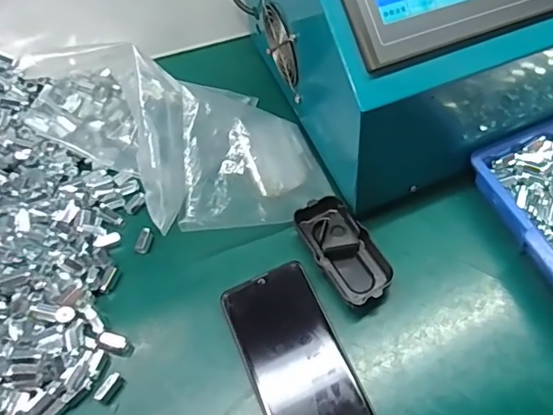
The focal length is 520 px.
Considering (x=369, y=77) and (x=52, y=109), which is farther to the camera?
(x=52, y=109)

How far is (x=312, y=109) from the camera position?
56.5 cm

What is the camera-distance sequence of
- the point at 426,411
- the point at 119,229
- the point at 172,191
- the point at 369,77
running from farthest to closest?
the point at 119,229
the point at 172,191
the point at 426,411
the point at 369,77

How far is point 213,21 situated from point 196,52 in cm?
4.3

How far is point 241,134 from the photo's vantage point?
49.9 centimetres

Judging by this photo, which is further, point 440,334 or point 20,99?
point 20,99

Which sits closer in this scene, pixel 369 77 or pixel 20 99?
pixel 369 77

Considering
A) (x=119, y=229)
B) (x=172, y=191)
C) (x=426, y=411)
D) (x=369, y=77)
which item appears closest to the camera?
(x=369, y=77)

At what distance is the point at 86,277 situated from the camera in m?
0.50

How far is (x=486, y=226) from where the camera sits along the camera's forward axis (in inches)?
19.71

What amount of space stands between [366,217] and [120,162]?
10.31 inches

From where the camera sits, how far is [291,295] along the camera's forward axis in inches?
18.87

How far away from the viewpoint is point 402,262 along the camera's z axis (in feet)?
1.62

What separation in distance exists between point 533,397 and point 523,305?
81 millimetres

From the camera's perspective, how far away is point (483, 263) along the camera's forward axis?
48.6 centimetres

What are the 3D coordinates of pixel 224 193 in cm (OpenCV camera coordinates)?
(-4.5, -1.5, 50.3)

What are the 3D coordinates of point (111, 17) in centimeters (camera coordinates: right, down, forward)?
(-17.6, -21.0, 59.2)

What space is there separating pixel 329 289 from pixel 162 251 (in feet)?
0.53

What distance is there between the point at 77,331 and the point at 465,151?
1.258 feet

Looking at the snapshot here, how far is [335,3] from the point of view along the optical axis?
1.234 ft

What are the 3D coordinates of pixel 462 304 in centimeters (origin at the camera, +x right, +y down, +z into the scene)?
(17.5, 9.1, 47.1)

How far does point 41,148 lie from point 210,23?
23.6 centimetres

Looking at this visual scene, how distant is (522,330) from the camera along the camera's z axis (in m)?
0.45
